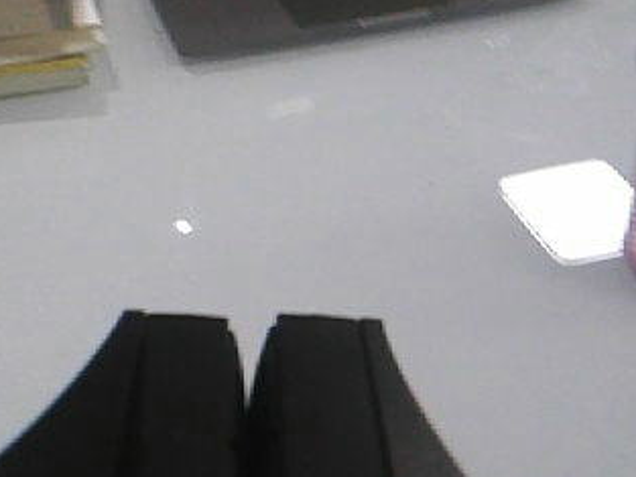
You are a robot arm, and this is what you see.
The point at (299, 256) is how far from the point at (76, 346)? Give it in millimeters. 117 millimeters
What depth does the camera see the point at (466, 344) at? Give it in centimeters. 44.1 centimeters
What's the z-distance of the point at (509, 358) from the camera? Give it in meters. 0.434 meters
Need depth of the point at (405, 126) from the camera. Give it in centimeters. 59.0 centimeters
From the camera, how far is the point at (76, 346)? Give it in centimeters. 44.1 centimeters
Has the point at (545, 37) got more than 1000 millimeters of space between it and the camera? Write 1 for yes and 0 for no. 0
